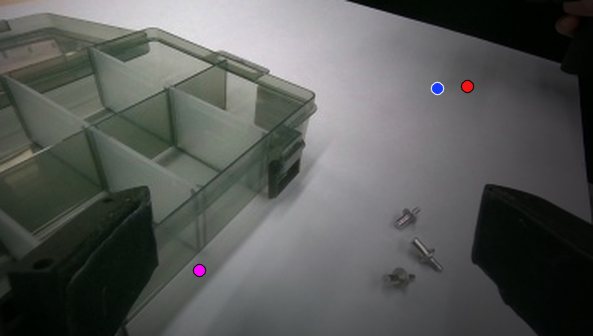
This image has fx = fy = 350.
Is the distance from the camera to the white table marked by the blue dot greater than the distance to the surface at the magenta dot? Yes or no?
yes
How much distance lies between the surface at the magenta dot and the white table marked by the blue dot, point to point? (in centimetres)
26.8 cm
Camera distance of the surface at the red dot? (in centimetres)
33.5 cm
